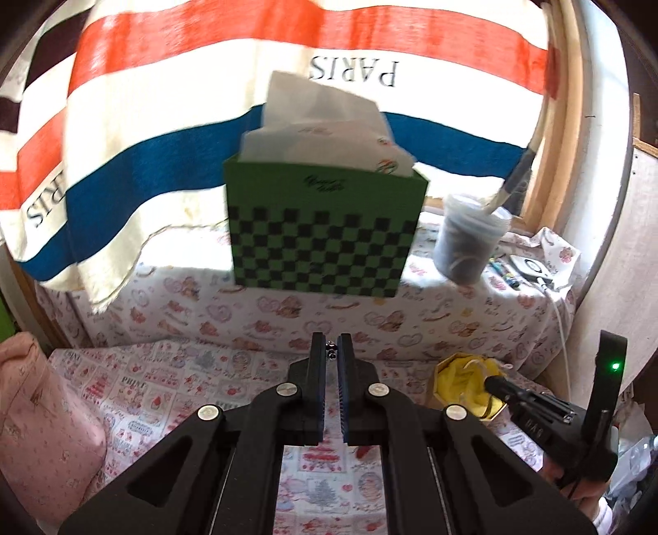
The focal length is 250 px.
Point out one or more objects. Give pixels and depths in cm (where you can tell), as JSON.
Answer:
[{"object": "clear plastic cup", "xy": [469, 243]}, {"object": "green checkered box", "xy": [325, 231], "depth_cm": 21.9}, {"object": "pink pouch", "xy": [41, 412]}]

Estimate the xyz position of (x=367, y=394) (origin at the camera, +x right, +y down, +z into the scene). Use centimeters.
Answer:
(1.3, 3.9, 7.5)

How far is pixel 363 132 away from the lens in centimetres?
20.1

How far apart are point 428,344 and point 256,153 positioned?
0.335 meters

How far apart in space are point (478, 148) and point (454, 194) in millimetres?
68

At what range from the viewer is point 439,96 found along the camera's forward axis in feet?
0.662

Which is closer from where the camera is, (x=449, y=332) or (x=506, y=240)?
(x=449, y=332)

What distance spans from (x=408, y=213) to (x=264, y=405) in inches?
7.50

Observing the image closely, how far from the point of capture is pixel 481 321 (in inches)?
12.51

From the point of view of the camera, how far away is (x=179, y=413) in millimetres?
248

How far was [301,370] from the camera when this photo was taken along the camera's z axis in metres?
0.091

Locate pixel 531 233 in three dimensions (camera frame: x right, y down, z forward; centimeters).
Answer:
(43.1, -8.8, 40.1)

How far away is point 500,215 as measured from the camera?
25.0 cm

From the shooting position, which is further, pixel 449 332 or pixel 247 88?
pixel 449 332

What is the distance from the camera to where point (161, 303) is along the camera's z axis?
11.93 inches

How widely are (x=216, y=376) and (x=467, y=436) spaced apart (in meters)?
0.332

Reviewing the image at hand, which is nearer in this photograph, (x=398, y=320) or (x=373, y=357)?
(x=398, y=320)

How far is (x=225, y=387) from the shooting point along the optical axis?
0.292 m
